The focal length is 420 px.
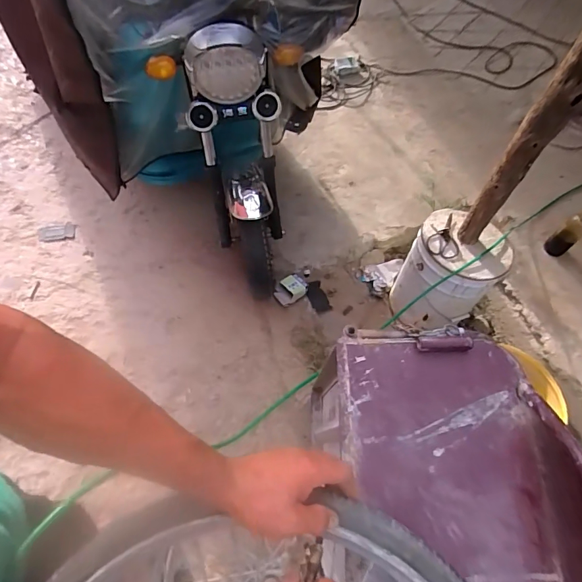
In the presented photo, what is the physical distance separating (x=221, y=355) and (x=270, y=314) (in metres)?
0.245

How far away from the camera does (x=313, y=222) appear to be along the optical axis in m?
1.748

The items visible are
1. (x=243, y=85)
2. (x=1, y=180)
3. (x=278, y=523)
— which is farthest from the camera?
(x=1, y=180)

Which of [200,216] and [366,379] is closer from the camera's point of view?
[366,379]

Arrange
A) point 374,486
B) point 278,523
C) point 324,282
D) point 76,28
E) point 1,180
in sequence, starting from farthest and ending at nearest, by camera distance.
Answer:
point 1,180, point 324,282, point 76,28, point 374,486, point 278,523

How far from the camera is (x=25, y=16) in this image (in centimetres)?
100.5

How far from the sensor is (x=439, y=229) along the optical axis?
4.451 ft

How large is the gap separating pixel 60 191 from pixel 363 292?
1367 millimetres

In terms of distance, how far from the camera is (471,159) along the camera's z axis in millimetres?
1758

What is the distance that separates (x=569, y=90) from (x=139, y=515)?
1.132 m

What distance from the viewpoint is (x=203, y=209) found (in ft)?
5.833

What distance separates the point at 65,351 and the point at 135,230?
5.109 ft

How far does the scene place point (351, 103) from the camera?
2.097 metres

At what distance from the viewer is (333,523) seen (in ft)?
1.378

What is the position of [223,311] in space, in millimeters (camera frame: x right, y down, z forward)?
(-256, 76, 1581)

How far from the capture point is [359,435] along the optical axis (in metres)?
0.534

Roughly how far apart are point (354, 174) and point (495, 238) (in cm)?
70.6

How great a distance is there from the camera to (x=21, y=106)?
6.766ft

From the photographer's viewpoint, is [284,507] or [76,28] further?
[76,28]

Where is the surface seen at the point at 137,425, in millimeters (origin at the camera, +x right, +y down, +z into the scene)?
(-130, 115, 355)

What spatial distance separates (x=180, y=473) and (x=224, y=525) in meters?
0.872

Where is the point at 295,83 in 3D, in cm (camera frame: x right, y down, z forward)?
(1.3, -62.4, 125.8)

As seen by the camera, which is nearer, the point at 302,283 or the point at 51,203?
the point at 302,283
